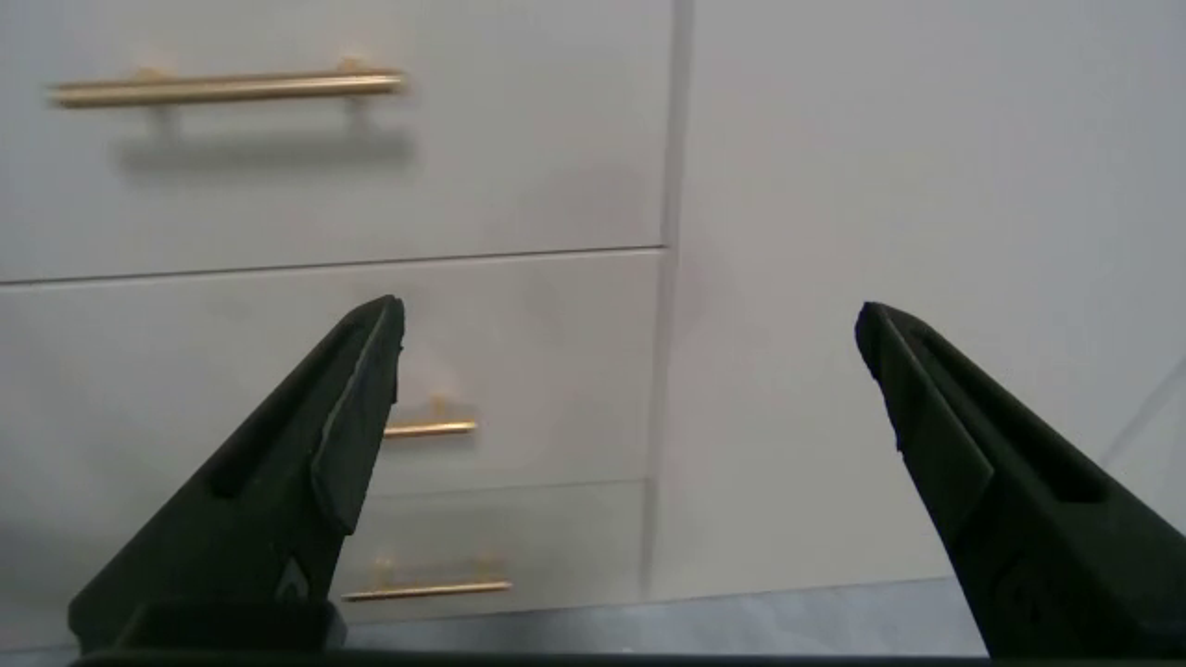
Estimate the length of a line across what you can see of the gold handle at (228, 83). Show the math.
Actual span ≈ 14.7 cm
Edge pixels: (50, 93), (402, 75)
Apparent span = √((402 - 50)² + (93 - 75)²) = 352 px
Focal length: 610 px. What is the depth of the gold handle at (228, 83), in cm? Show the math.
Distance from the camera = focal length × actual span / apparent span = 610 × 14.7 / 352 = 25.5 cm
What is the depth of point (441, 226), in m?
0.34
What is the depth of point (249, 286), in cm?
35.3
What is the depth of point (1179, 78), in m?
0.33
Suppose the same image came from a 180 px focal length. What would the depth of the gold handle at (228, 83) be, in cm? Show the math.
Distance from the camera = focal length × actual span / apparent span = 180 × 14.7 / 352 = 7.5 cm
